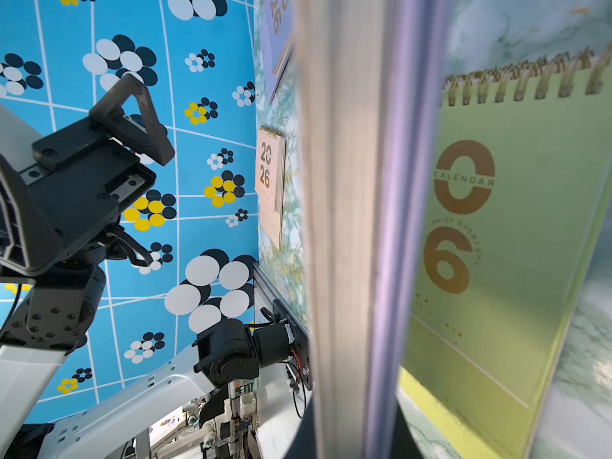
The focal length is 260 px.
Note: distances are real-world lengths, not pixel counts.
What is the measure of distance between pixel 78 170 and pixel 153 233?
17.76 inches

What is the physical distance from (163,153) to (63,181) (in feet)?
0.234

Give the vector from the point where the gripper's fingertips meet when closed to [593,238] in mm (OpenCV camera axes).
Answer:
(117, -45, 5)

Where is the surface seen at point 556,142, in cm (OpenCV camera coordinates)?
(11.8, -3.8, 10.4)

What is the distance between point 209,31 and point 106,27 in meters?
0.184

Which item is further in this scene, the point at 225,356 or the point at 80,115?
the point at 80,115

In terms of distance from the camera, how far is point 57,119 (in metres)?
0.564

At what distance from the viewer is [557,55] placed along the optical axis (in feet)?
0.356

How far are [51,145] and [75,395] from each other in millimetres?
672

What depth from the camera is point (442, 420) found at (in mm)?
179

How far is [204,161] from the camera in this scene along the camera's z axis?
67.2cm

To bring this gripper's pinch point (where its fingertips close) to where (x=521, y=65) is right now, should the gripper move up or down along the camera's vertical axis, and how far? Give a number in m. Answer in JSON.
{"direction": "up", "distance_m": 0.133}

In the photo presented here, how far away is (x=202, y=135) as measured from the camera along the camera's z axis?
0.659 metres

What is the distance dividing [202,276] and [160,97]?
1.326 ft

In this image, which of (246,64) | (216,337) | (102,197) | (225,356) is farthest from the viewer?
(246,64)

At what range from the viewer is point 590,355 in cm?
10.6

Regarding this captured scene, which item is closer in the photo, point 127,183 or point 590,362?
point 590,362

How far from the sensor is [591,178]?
96 mm

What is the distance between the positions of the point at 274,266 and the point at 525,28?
500 millimetres

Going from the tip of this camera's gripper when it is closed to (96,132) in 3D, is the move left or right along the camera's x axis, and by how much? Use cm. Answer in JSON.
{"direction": "left", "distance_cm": 19.9}

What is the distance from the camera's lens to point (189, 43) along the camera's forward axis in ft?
2.010

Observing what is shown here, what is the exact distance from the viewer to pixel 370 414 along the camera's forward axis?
0.059 metres

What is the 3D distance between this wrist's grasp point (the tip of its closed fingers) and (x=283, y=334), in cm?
39.0

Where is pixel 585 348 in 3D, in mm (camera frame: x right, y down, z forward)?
(138, 55, 108)

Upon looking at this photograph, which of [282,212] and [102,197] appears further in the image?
[282,212]

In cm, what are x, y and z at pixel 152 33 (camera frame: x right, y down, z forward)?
(-31.5, -38.4, 58.6)

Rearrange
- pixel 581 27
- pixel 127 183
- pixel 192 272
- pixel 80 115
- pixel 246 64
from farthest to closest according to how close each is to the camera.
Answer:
1. pixel 192 272
2. pixel 246 64
3. pixel 80 115
4. pixel 127 183
5. pixel 581 27
